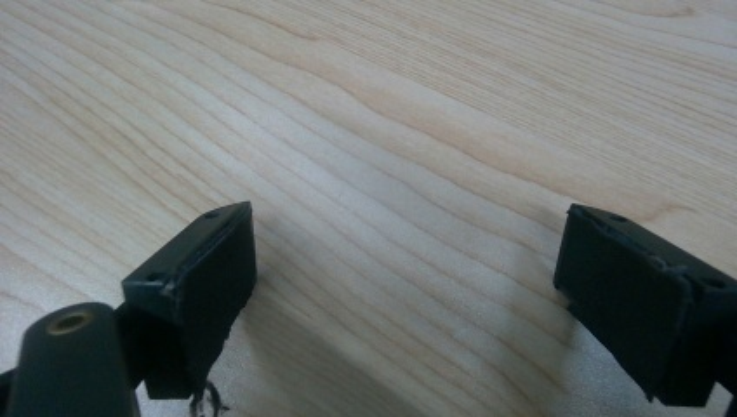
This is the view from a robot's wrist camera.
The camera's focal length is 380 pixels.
Seen from the camera, the point at (82, 51) lies at a depth of 17.0 cm.
For the point at (480, 315) versus the point at (683, 374), the deeper object is the point at (480, 315).
The distance from the camera to the point at (438, 230) comes out to 13.6 cm.
The distance between the lens and the point at (567, 198) is 13.9 cm.
Seen from the camera, the point at (682, 120) lies at a depth of 14.9 cm.
